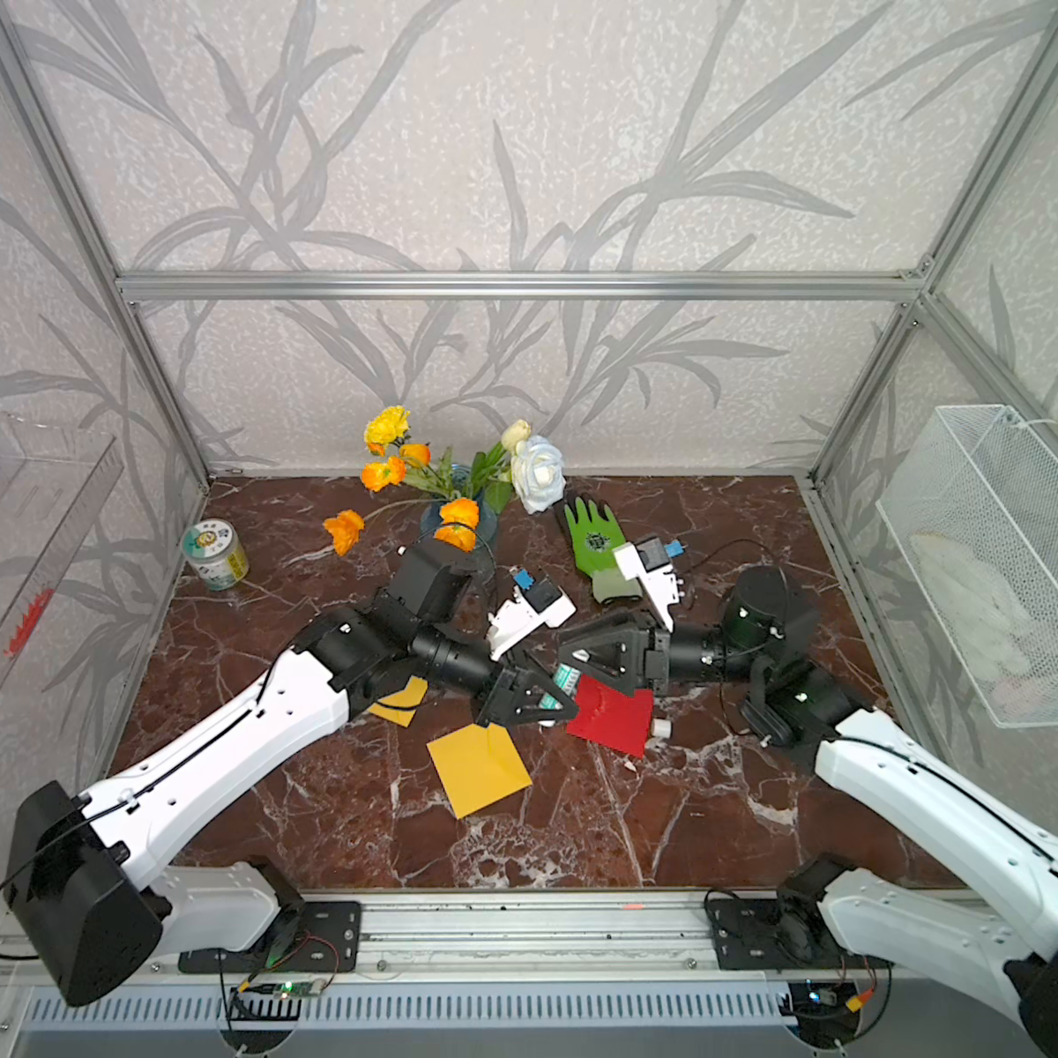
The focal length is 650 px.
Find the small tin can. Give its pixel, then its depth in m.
(212, 546), 1.016 m
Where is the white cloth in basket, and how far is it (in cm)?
(986, 618), 77.6 cm
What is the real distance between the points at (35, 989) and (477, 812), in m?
0.52
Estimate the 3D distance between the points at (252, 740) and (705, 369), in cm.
94.3
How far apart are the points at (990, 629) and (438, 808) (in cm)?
70.7
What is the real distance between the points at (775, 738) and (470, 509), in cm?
36.1
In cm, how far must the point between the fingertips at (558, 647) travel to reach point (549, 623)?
4.9
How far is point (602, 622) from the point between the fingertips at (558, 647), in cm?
5.6
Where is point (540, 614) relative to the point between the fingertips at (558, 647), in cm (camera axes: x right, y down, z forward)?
-2.1, -3.8, -4.3
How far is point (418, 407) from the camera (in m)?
1.16
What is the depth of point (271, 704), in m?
0.48
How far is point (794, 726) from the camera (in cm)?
55.2
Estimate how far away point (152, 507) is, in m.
1.11
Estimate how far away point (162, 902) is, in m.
0.47
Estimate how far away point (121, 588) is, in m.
1.02
